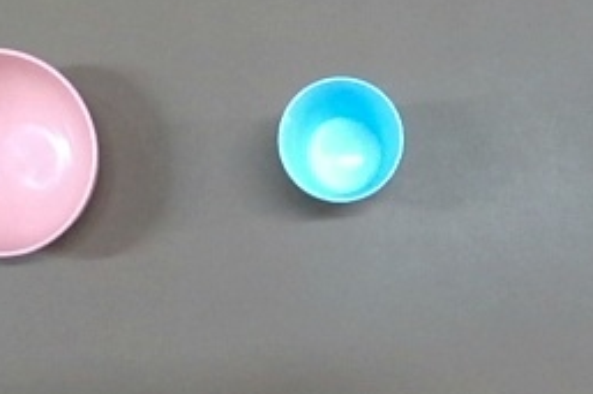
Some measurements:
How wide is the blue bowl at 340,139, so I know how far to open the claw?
3.2 in
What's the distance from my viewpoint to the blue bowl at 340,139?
24.1 in
